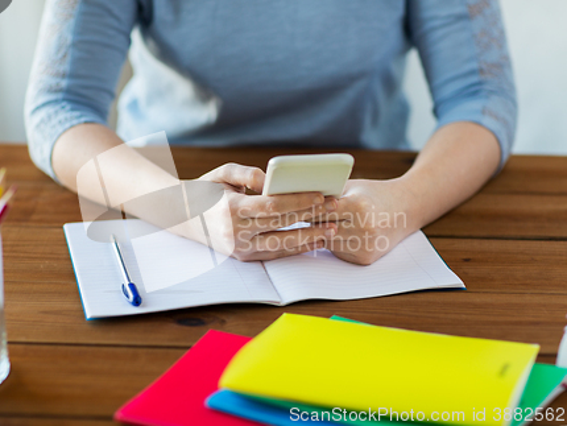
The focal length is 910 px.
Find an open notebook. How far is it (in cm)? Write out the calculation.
Pixel: (234, 277)
Opposite edges: (75, 269), (463, 285)
Apparent size = √((463 − 75)² + (285 − 269)²) = 388 px
True size ≈ 34.3 cm
Distance = focal length × true size / apparent size = 910 × 34.3 / 388 = 80.4 cm
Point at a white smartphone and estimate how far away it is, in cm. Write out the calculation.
Pixel: (309, 174)
Opposite edges: (265, 178), (351, 170)
Apparent size = √((351 − 265)² + (178 − 170)²) = 86 px
True size ≈ 7.3 cm
Distance = focal length × true size / apparent size = 910 × 7.3 / 86 = 77.2 cm
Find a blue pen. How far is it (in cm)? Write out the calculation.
Pixel: (125, 276)
Opposite edges: (112, 234), (136, 305)
Apparent size = √((136 − 112)² + (305 − 234)²) = 75 px
True size ≈ 6.1 cm
Distance = focal length × true size / apparent size = 910 × 6.1 / 75 = 74.0 cm
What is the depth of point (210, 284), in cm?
78.3
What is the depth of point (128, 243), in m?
0.862
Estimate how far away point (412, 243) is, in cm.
89.3
